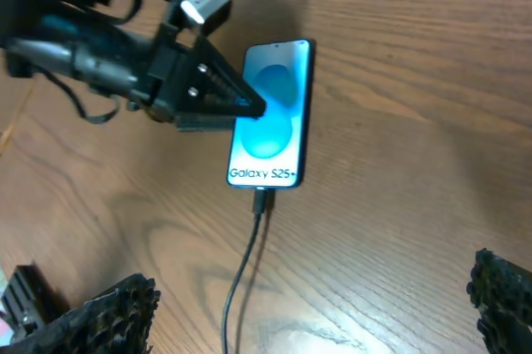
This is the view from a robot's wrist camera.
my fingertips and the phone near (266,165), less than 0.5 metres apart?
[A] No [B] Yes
[B] Yes

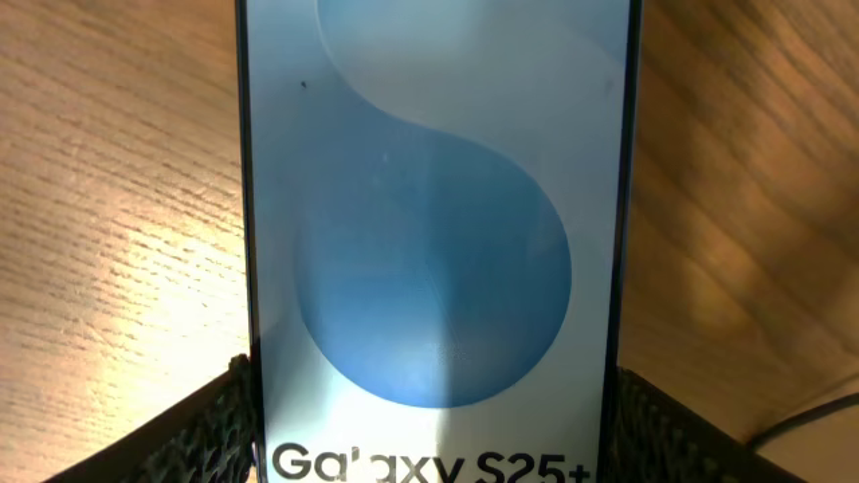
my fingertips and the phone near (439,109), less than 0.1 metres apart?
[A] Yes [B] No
[A] Yes

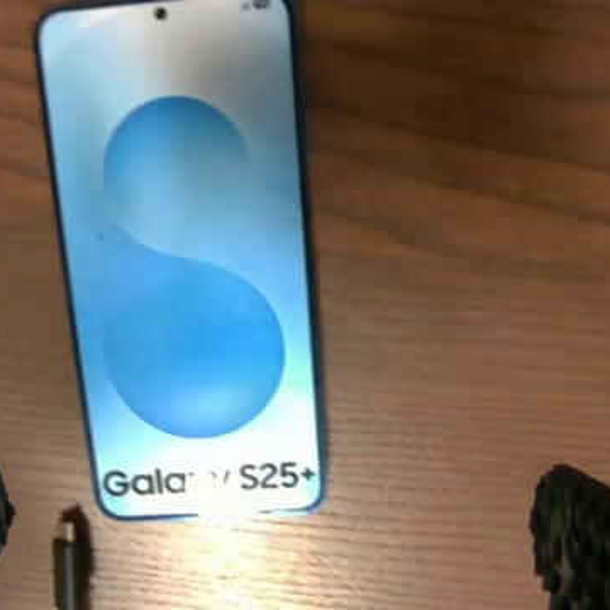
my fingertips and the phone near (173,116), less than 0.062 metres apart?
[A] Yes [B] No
[B] No

